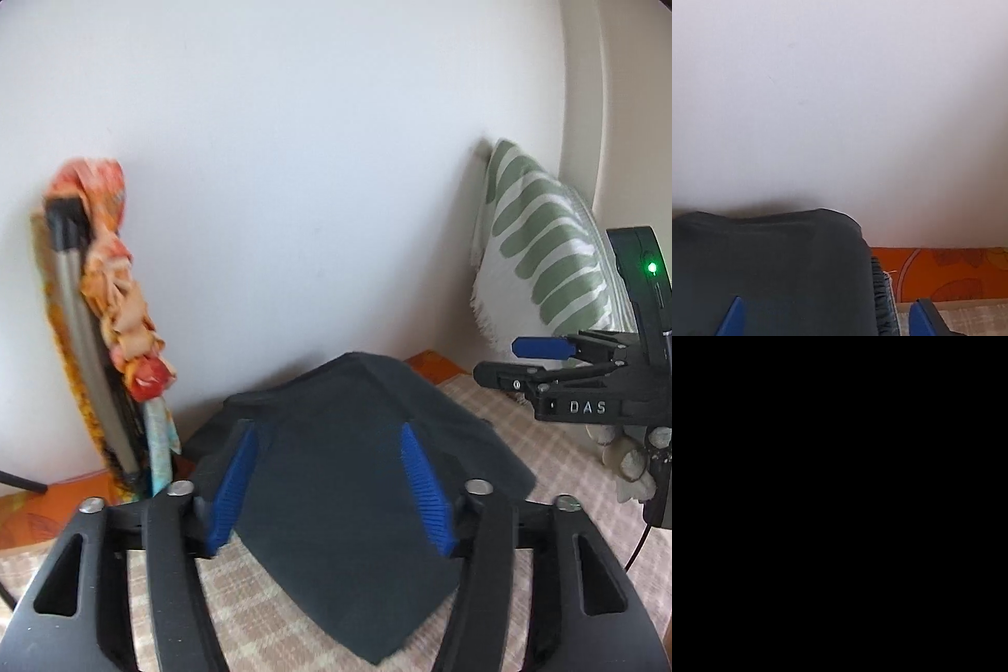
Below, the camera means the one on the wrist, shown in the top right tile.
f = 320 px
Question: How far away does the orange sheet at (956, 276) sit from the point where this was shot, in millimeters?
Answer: 364 mm.

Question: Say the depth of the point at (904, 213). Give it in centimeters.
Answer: 36.9 cm.

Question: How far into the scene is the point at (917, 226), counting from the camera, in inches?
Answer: 15.0 in.

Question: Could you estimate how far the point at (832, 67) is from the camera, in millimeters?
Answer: 261 mm.

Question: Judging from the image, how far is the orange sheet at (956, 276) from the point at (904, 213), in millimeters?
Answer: 107 mm.

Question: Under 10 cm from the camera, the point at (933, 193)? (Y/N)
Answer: N.

